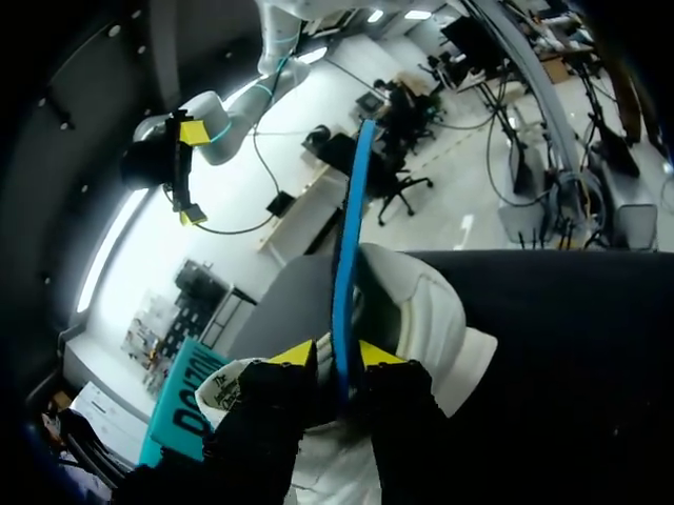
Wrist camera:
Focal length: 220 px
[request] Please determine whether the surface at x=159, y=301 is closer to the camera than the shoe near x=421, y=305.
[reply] no
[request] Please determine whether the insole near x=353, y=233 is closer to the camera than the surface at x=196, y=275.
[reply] yes
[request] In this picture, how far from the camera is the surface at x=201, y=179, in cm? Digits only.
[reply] 237.6
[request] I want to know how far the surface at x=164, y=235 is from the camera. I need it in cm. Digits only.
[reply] 218.1
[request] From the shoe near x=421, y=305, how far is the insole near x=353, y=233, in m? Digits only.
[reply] 0.053
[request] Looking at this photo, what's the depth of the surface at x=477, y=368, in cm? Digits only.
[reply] 11.8
